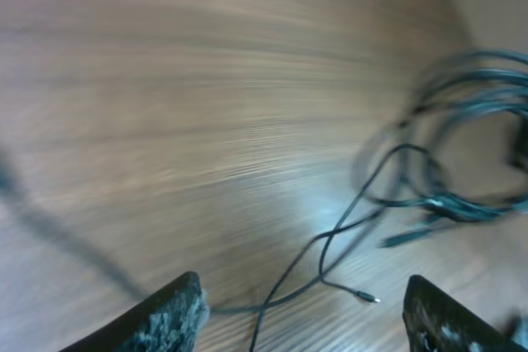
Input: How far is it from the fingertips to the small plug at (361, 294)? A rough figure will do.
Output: approx. 30 cm
